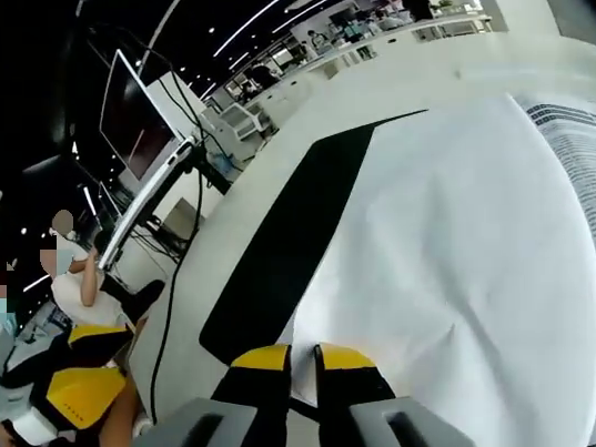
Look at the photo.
lens-to-surface at (147, 214) distance = 34.0 cm.
range to the surface at (200, 374) = 15.9 cm.
distance camera to the surface at (464, 349) = 7.1 cm.
depth reading for the surface at (174, 113) = 343.3 cm.
which farther the surface at (360, 140) vs the surface at (286, 148) = The surface at (286, 148).
spatial distance the surface at (174, 113) to the surface at (464, 349) = 453.5 cm.
distance camera to the surface at (249, 165) = 50.0 cm.
the surface at (249, 165)–the surface at (286, 148) distance = 11.6 cm.
